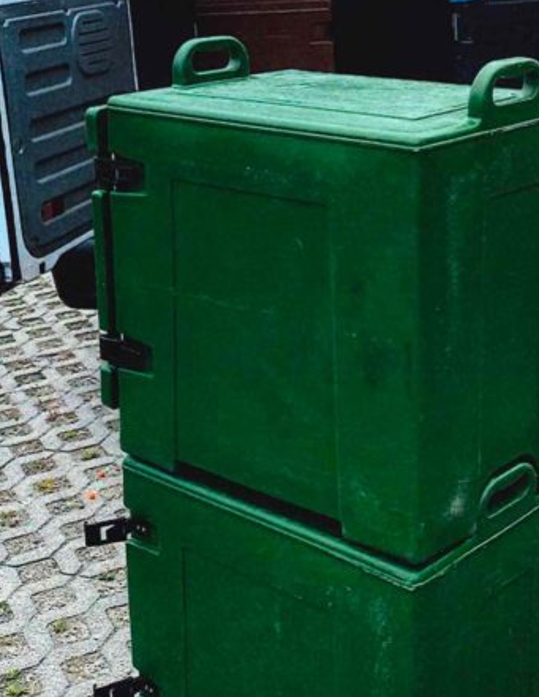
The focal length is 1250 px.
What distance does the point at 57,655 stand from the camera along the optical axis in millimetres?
3344

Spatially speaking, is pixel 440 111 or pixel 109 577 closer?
pixel 440 111

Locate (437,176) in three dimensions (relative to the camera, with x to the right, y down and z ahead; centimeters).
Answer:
(25, -26, 186)

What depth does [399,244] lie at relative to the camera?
1.88m

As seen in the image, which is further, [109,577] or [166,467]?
[109,577]

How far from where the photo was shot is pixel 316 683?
220 cm

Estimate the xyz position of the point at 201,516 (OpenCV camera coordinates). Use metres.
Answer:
(-0.12, 0.30, 2.31)

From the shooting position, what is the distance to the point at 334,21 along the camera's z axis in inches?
225

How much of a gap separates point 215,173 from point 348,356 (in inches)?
15.6

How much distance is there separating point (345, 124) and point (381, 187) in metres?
0.14

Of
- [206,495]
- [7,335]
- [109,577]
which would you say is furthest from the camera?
[7,335]

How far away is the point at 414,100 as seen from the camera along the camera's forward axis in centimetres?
213

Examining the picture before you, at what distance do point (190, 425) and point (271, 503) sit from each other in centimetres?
21

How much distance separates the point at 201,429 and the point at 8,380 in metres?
3.08

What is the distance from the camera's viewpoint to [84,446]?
14.9ft

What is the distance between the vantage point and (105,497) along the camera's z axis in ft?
13.6

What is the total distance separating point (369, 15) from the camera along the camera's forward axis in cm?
616

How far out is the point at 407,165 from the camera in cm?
183

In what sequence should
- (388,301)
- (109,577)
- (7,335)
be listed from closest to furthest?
(388,301), (109,577), (7,335)

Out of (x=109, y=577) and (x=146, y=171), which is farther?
(x=109, y=577)

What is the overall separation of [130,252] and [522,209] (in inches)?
28.6

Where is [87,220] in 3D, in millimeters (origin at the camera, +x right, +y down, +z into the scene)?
(-621, -439, 4271)

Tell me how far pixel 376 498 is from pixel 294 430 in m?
0.20
